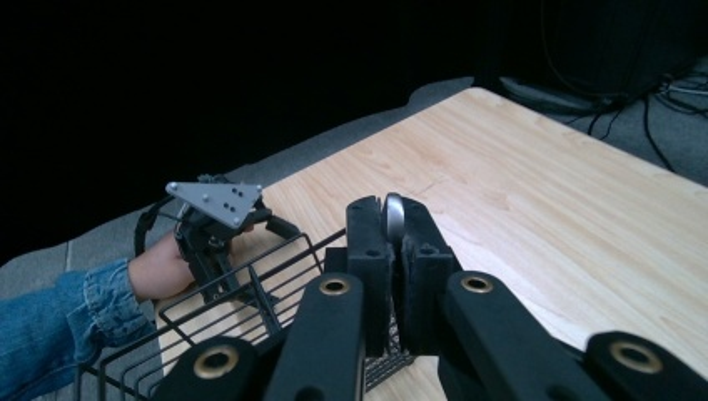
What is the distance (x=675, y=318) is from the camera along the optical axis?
1.024 feet

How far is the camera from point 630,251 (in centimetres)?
36.4

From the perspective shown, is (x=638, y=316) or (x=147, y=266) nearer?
(x=638, y=316)

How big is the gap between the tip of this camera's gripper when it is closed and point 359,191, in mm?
391

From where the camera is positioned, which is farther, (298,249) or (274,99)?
(274,99)

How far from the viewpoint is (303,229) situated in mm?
469

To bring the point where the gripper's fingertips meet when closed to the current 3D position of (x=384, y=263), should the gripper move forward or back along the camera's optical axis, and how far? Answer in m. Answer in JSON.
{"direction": "back", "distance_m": 0.035}

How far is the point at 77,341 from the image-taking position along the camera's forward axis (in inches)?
14.30

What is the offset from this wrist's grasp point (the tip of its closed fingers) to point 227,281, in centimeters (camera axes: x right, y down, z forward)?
(-13.5, 7.5, 25.2)

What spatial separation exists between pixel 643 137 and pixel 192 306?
1.66m

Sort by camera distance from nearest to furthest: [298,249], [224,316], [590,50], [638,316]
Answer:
1. [638,316]
2. [224,316]
3. [298,249]
4. [590,50]

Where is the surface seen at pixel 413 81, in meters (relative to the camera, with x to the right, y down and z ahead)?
(0.259, -0.516, 1.568)

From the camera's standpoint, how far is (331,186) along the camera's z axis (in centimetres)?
51.9

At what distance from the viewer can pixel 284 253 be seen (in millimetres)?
448

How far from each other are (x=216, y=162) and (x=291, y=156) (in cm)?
30.6

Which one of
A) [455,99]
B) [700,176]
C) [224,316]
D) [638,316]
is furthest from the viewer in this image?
[700,176]

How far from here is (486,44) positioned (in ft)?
4.80

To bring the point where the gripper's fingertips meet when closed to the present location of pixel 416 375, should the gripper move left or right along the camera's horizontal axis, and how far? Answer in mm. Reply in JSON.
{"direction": "right", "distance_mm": 47}

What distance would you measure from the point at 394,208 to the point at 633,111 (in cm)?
185.8

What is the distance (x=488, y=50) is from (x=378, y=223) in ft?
5.29

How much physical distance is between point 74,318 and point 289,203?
26.7cm

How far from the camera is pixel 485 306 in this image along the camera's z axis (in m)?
0.06

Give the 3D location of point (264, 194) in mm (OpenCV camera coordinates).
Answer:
(-130, -8, 534)

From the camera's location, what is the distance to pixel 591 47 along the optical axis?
1.34 metres

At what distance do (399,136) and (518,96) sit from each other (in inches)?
49.73

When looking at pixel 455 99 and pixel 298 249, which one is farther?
pixel 455 99

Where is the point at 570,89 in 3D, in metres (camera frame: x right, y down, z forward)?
(0.898, -0.460, 1.494)
